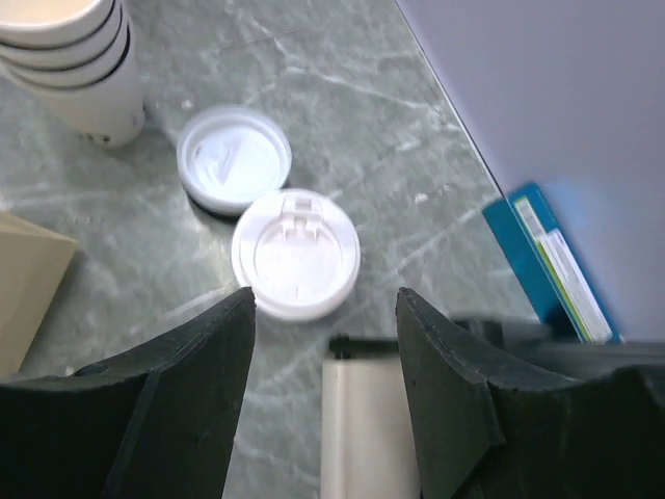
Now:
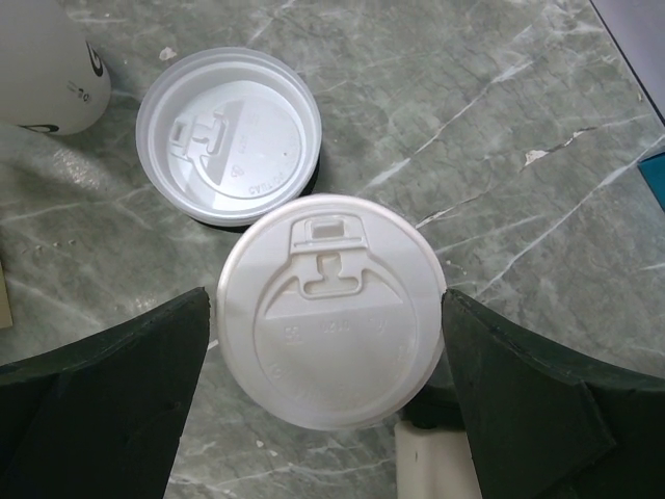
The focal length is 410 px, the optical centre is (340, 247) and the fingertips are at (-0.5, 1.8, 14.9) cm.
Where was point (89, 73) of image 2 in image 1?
[141, 108]
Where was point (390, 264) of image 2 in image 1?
[332, 228]
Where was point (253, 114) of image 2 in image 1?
[247, 147]
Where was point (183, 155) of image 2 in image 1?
[201, 164]
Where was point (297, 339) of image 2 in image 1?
[277, 259]
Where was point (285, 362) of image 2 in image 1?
[270, 270]
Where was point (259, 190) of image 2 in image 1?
[248, 191]
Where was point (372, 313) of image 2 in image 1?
[320, 252]
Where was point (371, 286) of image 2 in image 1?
[321, 238]
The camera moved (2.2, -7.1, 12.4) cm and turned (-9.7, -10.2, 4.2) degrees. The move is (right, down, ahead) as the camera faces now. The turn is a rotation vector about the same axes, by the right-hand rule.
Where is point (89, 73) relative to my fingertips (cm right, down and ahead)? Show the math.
Match in image 1: (141, 108)
Lens distortion: small
Without the rotation = (141, 108) rotated by (9.7, 10.2, -4.2) degrees = (203, 51)
Parallax in x = 203 - 89 = 114 px
Pixels from centre = 203 - 340 = -137 px
Depth = (focal length * move right - pixels from centre * move ahead) / parallax = (410 * 2.2 - (-137) * 12.4) / 114 = (902 - (-1698.8)) / 114 = 2600.8 / 114 = 22.8 cm
Right of the camera ~ -14.1 cm
Down from the camera ~ -9.8 cm
Offset = (right, down, depth) - fingertips = (-14.1, -9.8, 22.8) - (-0.5, 1.8, 14.9) = (-13.6, -11.6, 7.9) cm
Is that point where the fingertips would close? no
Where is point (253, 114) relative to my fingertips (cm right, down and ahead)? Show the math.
Match in image 1: (247, 147)
Lens distortion: small
Without the rotation = (247, 147) rotated by (9.7, 10.2, -4.2) degrees = (309, 78)
Parallax in x = 309 - 253 = 56 px
Pixels from centre = 309 - 340 = -31 px
Depth = (focal length * move right - pixels from centre * move ahead) / parallax = (410 * 2.2 - (-31) * 12.4) / 56 = (902 - (-384.4)) / 56 = 1286.4 / 56 = 23.0 cm
Right of the camera = (x - centre x) * depth / focal length = (253 - 340) * 23.0 / 410 = -4.9 cm
Down from the camera = (y - centre y) * depth / focal length = (114 - 247) * 23.0 / 410 = -7.5 cm
Offset = (right, down, depth) - fingertips = (-4.9, -7.5, 23.0) - (-0.5, 1.8, 14.9) = (-4.4, -9.3, 8.1) cm
Is that point where the fingertips would close? no
